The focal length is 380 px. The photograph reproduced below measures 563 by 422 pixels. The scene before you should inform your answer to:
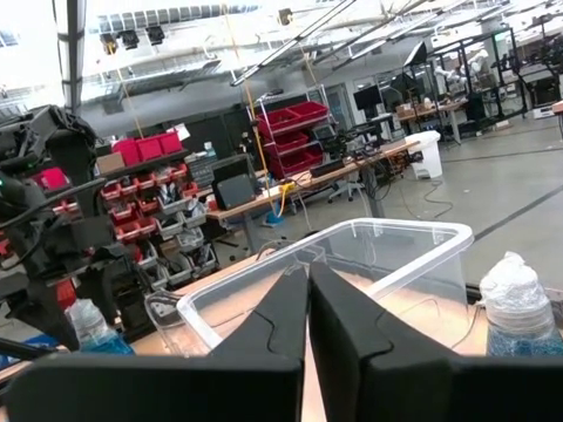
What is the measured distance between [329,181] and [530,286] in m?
2.610

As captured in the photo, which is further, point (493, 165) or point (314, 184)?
point (493, 165)

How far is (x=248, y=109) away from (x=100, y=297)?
16.039 ft

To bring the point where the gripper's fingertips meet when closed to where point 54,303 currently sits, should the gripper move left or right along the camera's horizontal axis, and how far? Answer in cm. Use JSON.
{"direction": "left", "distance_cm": 25.1}

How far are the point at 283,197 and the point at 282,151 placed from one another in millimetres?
2617

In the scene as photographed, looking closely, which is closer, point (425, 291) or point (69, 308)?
point (425, 291)

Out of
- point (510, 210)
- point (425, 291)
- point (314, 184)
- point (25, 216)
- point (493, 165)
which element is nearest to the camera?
point (425, 291)

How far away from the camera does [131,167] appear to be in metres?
2.175

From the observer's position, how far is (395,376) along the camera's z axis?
0.051m

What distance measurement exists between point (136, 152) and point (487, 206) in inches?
112.45

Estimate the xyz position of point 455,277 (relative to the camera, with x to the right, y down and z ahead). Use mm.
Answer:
(156, 59, 346)

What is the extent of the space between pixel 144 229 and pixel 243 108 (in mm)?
3257

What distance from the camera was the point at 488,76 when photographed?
5.427m

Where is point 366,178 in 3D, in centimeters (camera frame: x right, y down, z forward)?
(69.4, -26.6, 316.0)

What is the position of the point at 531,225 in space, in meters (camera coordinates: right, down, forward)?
(1.767, 0.103, 2.739)

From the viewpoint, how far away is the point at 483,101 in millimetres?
5575

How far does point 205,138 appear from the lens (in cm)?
493.7

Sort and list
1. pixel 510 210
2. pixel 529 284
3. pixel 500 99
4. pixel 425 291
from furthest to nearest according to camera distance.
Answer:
pixel 500 99, pixel 510 210, pixel 425 291, pixel 529 284

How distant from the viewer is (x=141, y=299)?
0.711 m

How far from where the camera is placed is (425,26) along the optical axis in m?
5.438

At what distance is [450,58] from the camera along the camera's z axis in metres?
5.480

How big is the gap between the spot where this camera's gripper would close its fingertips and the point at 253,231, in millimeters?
2814

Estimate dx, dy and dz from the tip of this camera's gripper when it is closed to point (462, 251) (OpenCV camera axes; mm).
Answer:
(154, 16, 231)

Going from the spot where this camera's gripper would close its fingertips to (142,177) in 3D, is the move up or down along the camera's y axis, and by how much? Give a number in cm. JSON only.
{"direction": "up", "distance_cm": 22.2}

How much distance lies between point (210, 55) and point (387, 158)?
9.351 feet

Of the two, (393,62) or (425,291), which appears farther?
(393,62)

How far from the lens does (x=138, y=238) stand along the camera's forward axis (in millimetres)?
2248
